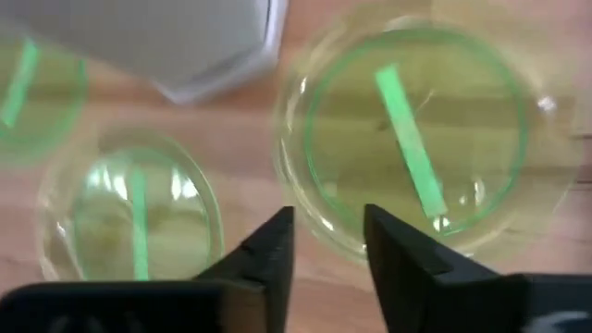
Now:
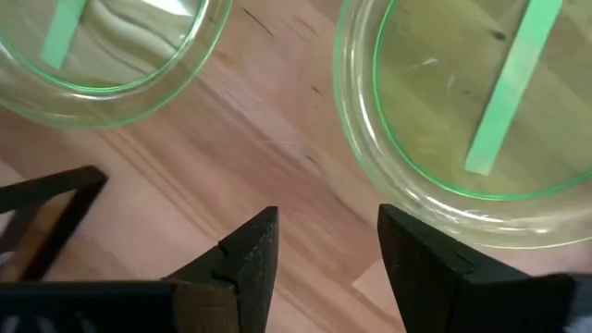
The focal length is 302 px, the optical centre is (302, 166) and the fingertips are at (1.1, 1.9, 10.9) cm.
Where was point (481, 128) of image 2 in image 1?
[416, 185]
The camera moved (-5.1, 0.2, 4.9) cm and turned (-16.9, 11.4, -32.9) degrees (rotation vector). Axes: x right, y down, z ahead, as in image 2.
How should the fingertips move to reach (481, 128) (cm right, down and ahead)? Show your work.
Same point in image 1: (416, 185)
Lens distortion: small
Corrected for the turn = (416, 185) rotated by (16.9, -11.4, 32.9) degrees = (351, 141)
Shift in x = 351 - 481 = -130 px
Pixels from centre = 351 - 302 = 49 px
Depth = (focal length * move right - pixels from centre * move ahead) / shift = (302 * (-5.1) - 49 * 4.9) / (-130) = (-1540.2 - 240.1) / (-130) = -1780.3 / (-130) = 13.7 cm
Right of the camera = (x - centre x) * depth / focal length = (481 - 302) * 13.7 / 302 = 8.1 cm
Down from the camera = (y - centre y) * depth / focal length = (128 - 166) * 13.7 / 302 = -1.7 cm
Offset = (right, down, depth) - fingertips = (8.1, -1.7, 13.7) - (1.1, 1.9, 10.9) = (7.0, -3.6, 2.8) cm
If I closed now, would that point be between the fingertips? no
